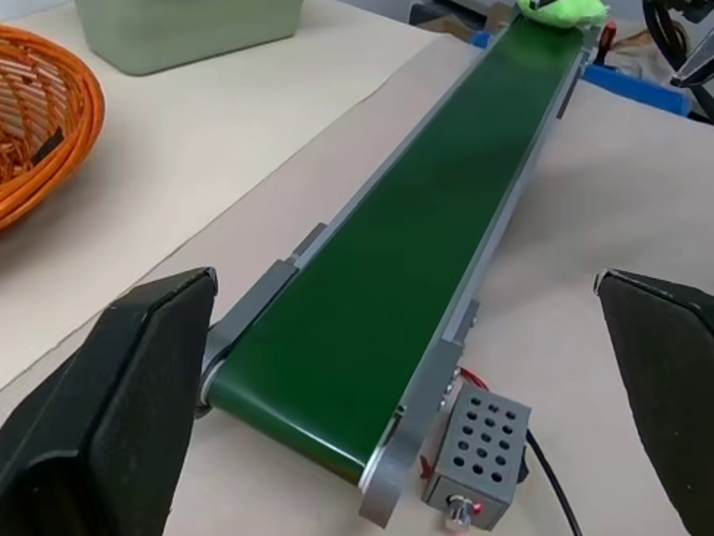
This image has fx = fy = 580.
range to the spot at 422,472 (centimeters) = 29.5
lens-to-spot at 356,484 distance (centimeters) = 23.2
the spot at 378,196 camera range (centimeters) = 36.4
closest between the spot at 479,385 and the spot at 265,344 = spot at 265,344
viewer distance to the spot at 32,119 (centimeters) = 42.0
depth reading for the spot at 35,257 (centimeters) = 36.0
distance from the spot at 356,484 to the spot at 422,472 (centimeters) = 7.4
